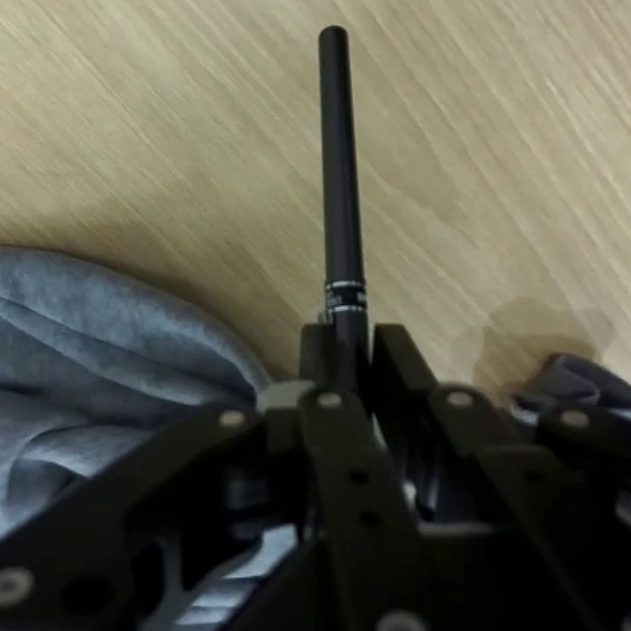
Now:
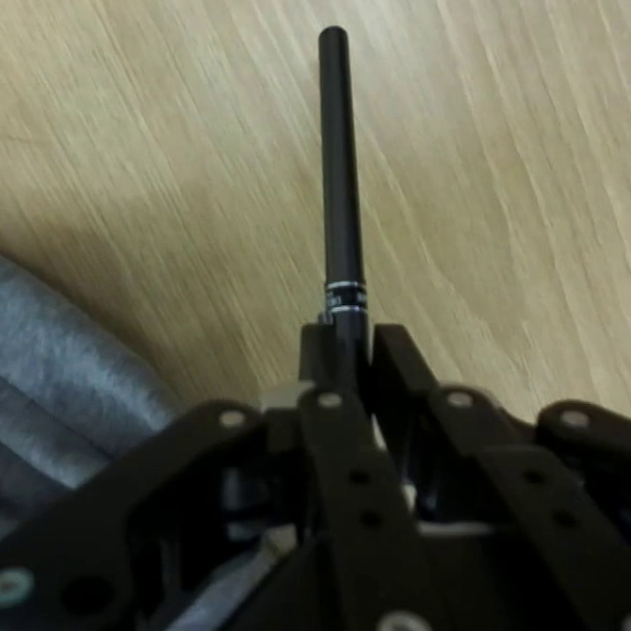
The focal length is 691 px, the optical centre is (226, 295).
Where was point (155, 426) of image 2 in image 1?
[215, 346]
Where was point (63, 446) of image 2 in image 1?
[160, 375]
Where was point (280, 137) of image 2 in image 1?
[244, 121]
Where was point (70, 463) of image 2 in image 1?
[167, 385]
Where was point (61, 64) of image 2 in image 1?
[76, 114]
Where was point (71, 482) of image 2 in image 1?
[171, 396]
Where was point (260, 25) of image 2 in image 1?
[207, 47]
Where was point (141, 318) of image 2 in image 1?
[186, 273]
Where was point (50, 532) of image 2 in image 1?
on the gripper
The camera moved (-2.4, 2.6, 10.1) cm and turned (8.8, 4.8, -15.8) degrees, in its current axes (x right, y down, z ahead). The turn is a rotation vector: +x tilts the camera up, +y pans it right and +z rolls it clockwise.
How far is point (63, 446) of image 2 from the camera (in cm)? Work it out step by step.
Same point in image 1: (160, 375)
Lens distortion: small
Without the rotation = (160, 375) rotated by (-8.8, -4.8, 15.8) degrees = (64, 455)
Disparity in y = 455 - 446 = 9 px, too small to triangulate
Depth by eye ≈ 24.3 cm
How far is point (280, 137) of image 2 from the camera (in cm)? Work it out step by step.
Same point in image 1: (244, 121)
Lens distortion: small
Without the rotation = (244, 121) rotated by (-8.8, -4.8, 15.8) degrees = (218, 233)
Disparity in y = 233 - 137 = 96 px
Pixels from centre = 233 - 295 = -62 px
Depth = (focal length × move down - pixels from centre × move ahead) / disparity = (691 × 2.6 - (-62) × 10.1) / 96 = (1796.6 - (-626.2)) / 96 = 2422.8 / 96 = 25.2 cm
